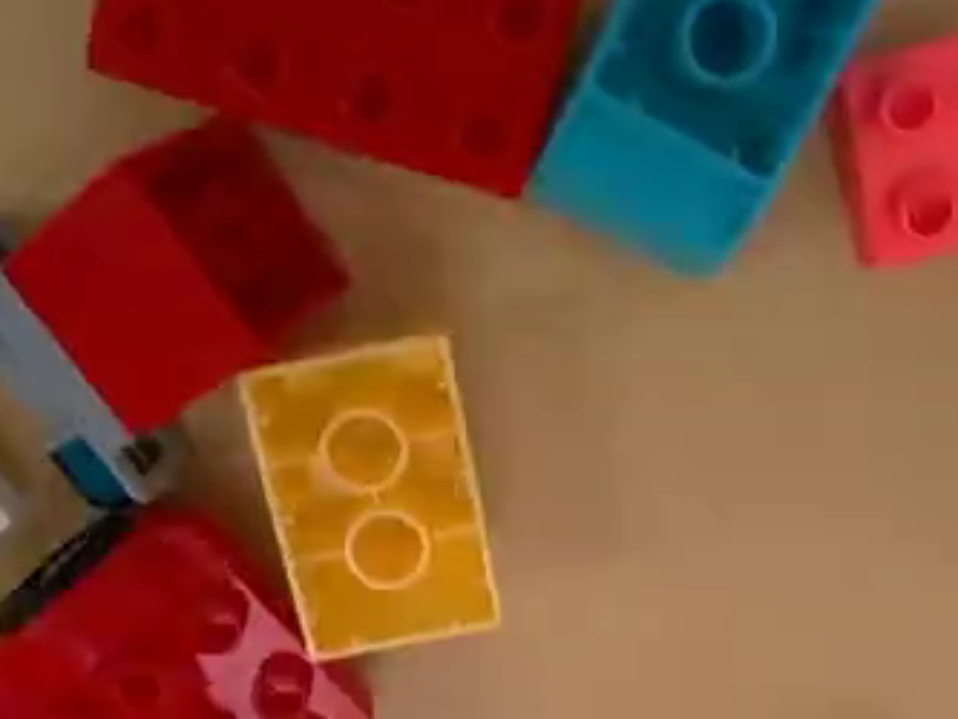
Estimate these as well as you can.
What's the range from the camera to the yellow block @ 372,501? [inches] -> 7.0
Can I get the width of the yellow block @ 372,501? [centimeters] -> 3.3
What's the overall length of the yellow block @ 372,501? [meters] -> 0.049
